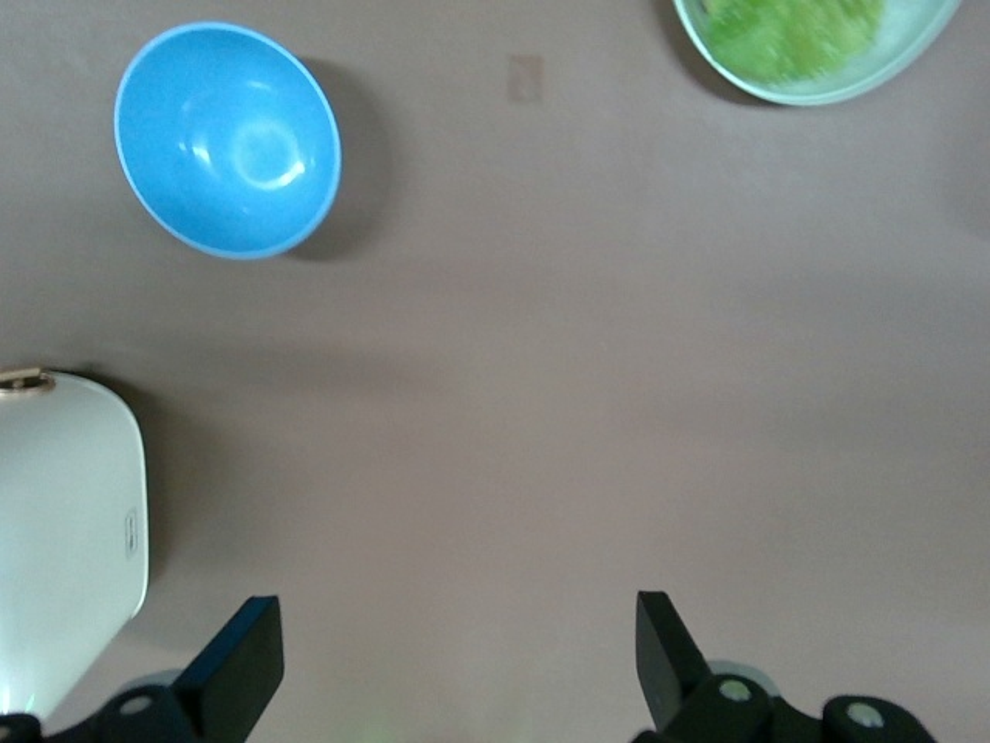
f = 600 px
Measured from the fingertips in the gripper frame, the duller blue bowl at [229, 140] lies 0.173 m to the left, 0.202 m up and 0.258 m forward.
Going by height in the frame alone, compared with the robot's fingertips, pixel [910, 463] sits higher.
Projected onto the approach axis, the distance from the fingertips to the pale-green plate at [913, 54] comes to 0.246 m.
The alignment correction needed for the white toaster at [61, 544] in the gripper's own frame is 0.276 m to the left and 0.065 m down.
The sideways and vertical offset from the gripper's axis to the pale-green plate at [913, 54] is 0.278 m to the right and 0.252 m up.
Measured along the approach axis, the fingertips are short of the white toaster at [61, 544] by 0.217 m.
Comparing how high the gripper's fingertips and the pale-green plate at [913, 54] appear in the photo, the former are lower.
